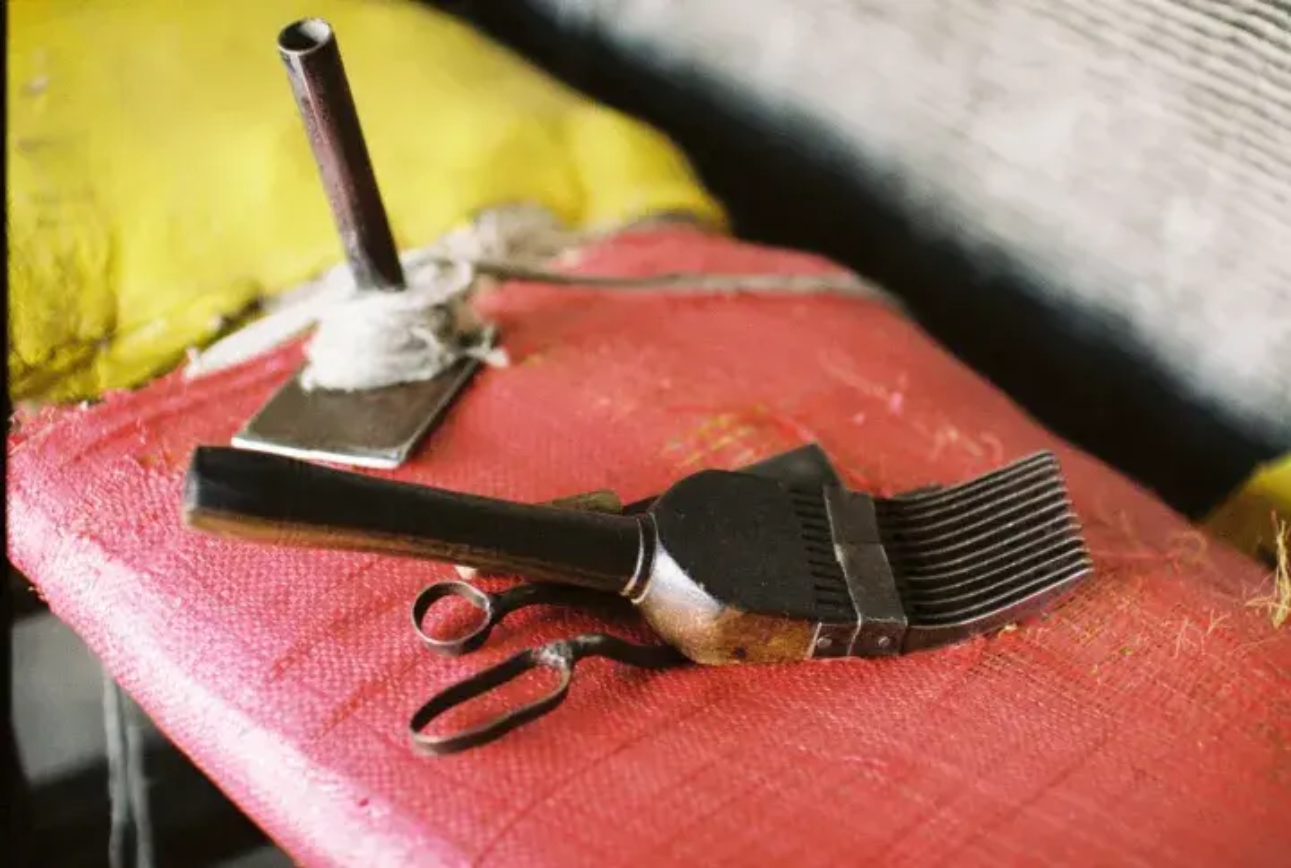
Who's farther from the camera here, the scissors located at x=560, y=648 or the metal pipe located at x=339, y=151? the metal pipe
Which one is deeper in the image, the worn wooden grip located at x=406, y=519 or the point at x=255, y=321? the point at x=255, y=321
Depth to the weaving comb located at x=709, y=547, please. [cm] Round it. 53 centimeters
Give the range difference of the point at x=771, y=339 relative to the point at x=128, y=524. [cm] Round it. 10 centimeters
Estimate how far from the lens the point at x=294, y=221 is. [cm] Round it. 71 centimeters
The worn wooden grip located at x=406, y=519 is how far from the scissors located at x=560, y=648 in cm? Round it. 6 centimeters
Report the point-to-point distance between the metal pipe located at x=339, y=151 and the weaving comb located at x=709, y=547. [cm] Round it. 19 centimeters
